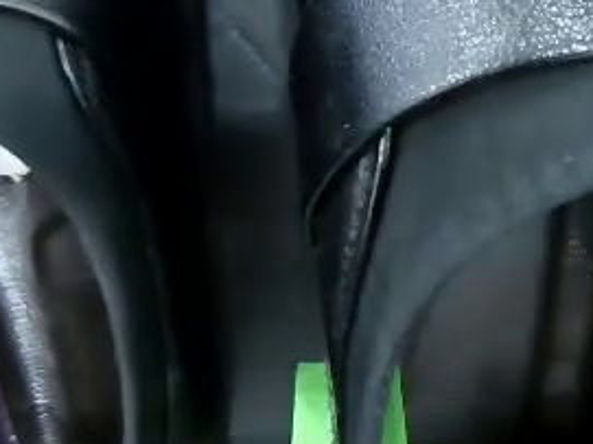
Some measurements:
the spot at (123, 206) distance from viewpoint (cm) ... 12.2
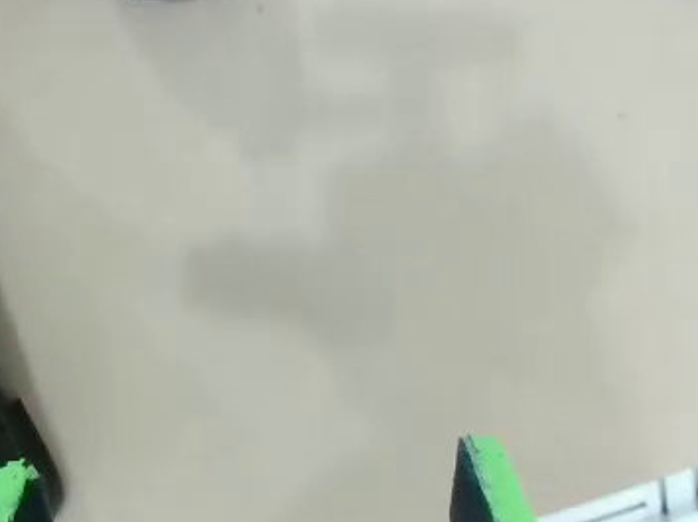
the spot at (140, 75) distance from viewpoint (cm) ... 30.4
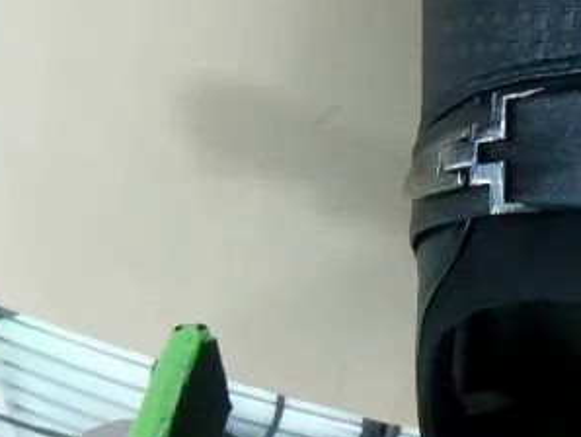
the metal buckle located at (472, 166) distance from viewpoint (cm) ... 12.6
